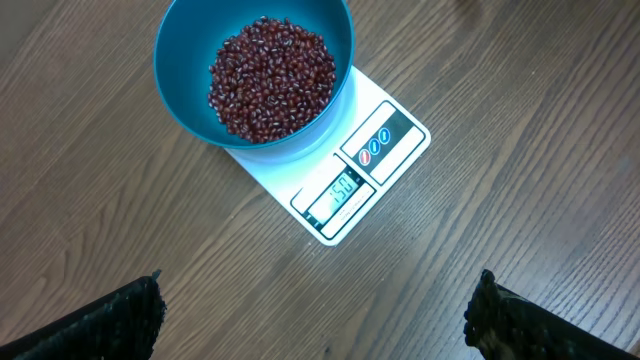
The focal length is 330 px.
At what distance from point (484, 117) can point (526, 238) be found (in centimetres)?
12.5

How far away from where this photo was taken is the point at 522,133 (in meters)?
0.32

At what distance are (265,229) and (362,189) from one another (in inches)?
4.33

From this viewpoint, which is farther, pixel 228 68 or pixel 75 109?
pixel 75 109

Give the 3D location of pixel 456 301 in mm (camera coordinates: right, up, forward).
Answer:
(128, -115, 307)

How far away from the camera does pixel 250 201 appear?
34.8 centimetres

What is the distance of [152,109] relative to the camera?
0.38 m

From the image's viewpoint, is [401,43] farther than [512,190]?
Yes

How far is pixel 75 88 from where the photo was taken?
400 millimetres

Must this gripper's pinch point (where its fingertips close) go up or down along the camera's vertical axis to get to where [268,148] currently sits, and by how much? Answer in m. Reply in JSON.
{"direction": "up", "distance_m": 0.064}

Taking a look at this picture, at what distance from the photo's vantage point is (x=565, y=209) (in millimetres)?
306

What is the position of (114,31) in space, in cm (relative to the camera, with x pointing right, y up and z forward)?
(-26.1, 18.8, 40.5)

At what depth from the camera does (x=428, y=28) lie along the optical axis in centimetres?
35.0

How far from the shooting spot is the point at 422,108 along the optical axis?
1.110ft

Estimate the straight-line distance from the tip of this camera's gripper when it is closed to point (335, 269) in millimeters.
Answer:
238

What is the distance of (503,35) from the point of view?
1.110ft

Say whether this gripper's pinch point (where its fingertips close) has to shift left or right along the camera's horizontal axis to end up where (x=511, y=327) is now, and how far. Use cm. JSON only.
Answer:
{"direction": "right", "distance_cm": 4.7}

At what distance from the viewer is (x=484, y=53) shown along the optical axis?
1.110ft

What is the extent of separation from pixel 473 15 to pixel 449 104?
0.10 metres

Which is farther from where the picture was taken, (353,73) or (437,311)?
(353,73)

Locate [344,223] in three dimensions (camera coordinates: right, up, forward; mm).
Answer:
(22, -41, 318)

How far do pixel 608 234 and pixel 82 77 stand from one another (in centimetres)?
60.1

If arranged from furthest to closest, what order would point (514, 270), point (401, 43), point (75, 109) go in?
1. point (75, 109)
2. point (401, 43)
3. point (514, 270)

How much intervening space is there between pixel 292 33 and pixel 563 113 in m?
0.28

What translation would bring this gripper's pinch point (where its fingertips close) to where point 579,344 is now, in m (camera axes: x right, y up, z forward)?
(0.049, 0.003, -0.035)

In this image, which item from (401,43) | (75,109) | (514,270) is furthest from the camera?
(75,109)

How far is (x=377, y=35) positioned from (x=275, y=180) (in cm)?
19.5
